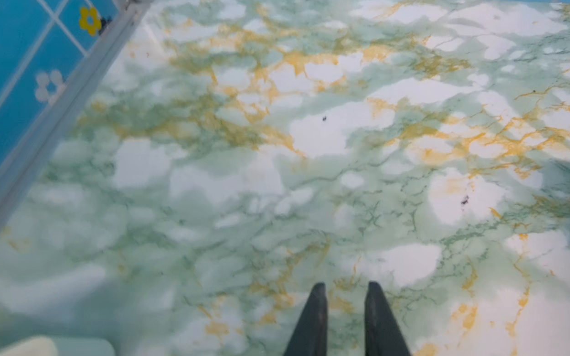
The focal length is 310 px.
**What is the distance between the camera and point (168,71)?**
31.0 centimeters

**What's the depth to point (463,317)?**
18.7 centimeters

**Point (416,125): less than 20 centimeters from camera?**
no

